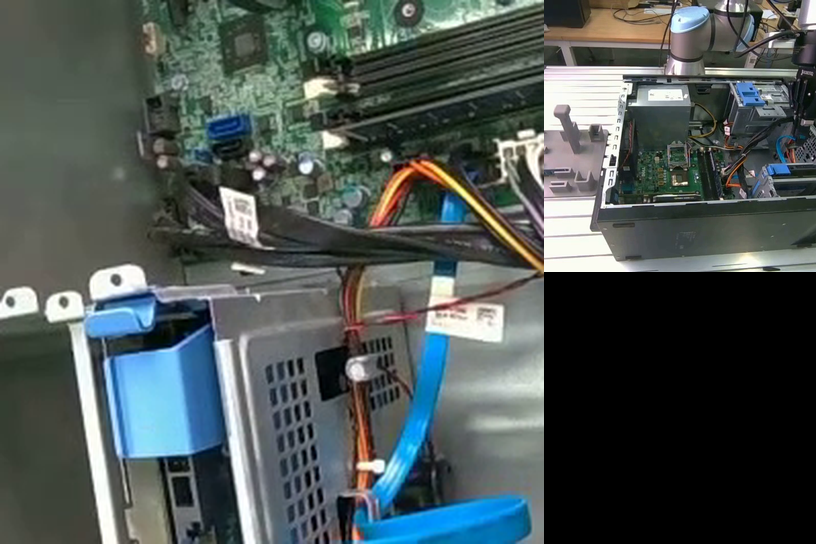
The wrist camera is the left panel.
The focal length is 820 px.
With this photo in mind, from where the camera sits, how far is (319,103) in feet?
1.082

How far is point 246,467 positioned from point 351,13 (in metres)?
0.199

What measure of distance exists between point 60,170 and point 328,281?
0.344 feet

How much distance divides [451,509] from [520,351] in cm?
15.0

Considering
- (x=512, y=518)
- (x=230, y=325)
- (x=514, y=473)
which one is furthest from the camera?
(x=514, y=473)

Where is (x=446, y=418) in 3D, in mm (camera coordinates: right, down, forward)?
(72, 60, 327)

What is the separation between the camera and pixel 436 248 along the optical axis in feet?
0.828

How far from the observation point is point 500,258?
24.9 cm

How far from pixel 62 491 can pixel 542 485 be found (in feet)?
0.595

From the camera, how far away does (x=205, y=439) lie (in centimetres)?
20.0

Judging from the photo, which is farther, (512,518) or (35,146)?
(35,146)

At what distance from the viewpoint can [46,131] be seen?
0.967ft

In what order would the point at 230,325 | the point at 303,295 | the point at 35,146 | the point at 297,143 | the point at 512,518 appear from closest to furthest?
the point at 512,518, the point at 230,325, the point at 303,295, the point at 35,146, the point at 297,143

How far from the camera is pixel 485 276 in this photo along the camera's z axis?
0.872ft

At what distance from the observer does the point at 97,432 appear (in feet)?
0.697

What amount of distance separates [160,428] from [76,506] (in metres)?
0.104

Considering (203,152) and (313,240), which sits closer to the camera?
(313,240)

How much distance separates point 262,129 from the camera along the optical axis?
13.42 inches

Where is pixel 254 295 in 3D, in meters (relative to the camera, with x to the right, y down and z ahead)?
(-0.005, 0.007, 0.227)

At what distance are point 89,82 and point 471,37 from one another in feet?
0.485

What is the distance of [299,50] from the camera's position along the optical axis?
0.336 meters

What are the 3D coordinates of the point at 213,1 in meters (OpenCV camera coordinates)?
(-0.024, -0.115, 0.355)

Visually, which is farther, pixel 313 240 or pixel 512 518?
pixel 313 240
